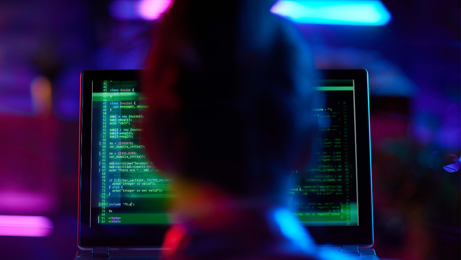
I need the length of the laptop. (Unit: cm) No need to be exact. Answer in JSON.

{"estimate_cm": 36}

